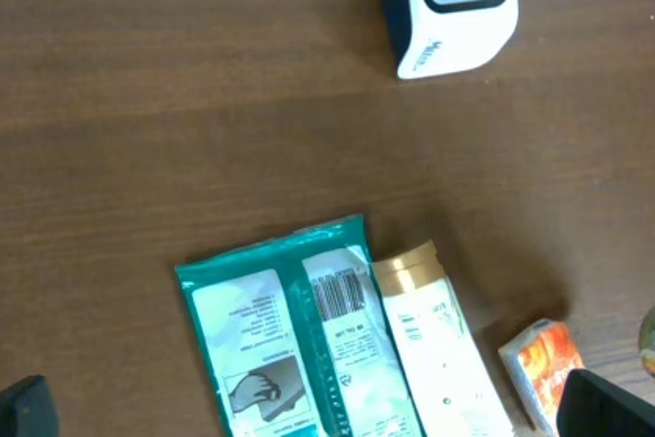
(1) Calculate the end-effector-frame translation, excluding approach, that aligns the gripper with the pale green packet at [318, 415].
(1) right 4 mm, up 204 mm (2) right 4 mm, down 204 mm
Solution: 2
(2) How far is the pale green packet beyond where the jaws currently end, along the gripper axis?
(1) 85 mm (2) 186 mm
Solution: 2
